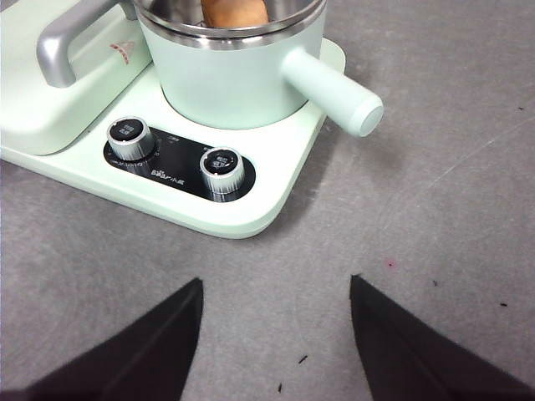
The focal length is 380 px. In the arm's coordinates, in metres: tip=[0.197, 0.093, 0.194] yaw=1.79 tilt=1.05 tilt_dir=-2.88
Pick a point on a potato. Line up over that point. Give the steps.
Potato: pixel (235, 12)
Spot straight below the gripper: below the image
Gap right in the image ~ -0.034 m
Gap up in the image ~ 0.249 m
Image right, in the arm's axes = (cos(yaw), sin(yaw)) = (cos(1.79), sin(1.79)) = (-0.217, 0.976)
Image up, in the arm's axes = (-sin(yaw), cos(yaw)) = (-0.976, -0.217)
Move = gap right * image right + gap up * image up = -0.034 * (-0.217, 0.976) + 0.249 * (-0.976, -0.217) = (-0.236, -0.087) m
Goal = tip + move = (0.197, 0.093) + (-0.236, -0.087) = (-0.039, 0.006) m
Distance to move = sqrt((-0.236)**2 + (-0.087)**2) = 0.252 m
Lined up already (within 0.02 m)? 0.252 >= 0.02, so no
